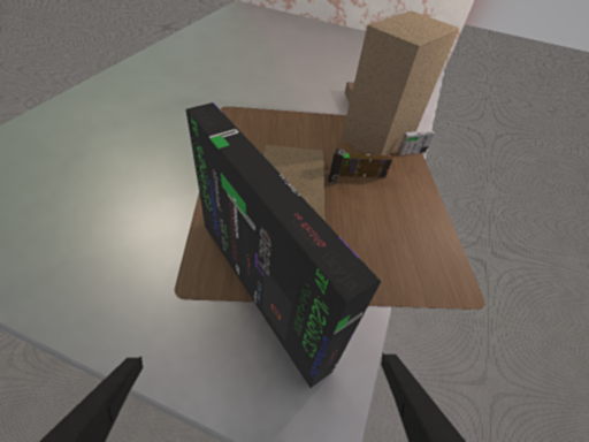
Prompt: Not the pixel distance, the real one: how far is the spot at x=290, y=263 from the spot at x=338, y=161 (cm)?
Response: 27.4

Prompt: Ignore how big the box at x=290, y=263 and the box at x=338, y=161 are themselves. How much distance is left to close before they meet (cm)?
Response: 16.7

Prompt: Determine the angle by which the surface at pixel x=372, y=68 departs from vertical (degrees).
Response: 0

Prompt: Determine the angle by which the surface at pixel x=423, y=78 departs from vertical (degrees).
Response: 0

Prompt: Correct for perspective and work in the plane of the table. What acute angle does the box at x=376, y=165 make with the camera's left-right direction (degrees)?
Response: 2

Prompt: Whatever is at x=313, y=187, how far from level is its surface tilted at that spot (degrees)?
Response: 0

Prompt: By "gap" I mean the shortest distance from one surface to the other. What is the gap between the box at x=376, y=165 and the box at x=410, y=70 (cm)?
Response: 2.9

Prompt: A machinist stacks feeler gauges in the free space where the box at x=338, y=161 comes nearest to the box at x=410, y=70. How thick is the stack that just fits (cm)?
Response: 8.5

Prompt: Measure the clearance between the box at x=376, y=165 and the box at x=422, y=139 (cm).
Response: 6.3

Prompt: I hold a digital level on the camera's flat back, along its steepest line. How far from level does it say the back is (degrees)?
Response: 42

